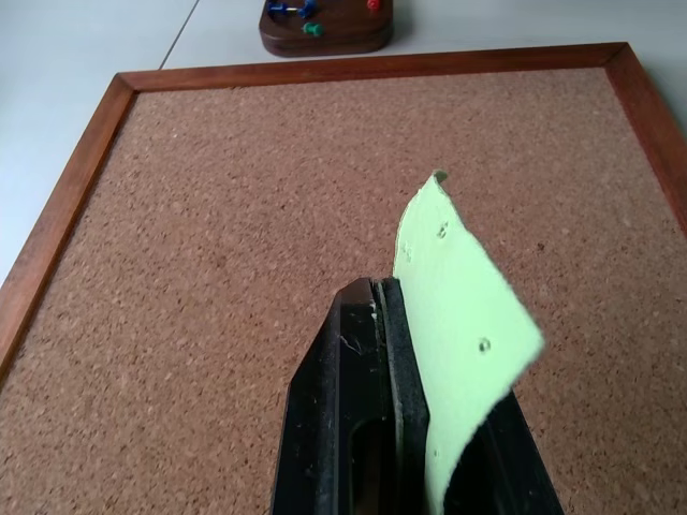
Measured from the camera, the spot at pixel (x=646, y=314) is 5.9in away.
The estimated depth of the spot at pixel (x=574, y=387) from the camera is 5.5in.
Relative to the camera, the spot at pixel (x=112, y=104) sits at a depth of 9.8in.
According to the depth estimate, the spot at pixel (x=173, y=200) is 8.0in from the camera.
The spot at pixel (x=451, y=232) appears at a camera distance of 2.6in.
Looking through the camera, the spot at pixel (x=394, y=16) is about 11.1in away.
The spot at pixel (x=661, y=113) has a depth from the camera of 7.6in.
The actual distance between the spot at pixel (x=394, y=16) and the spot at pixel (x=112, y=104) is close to 7.4in.
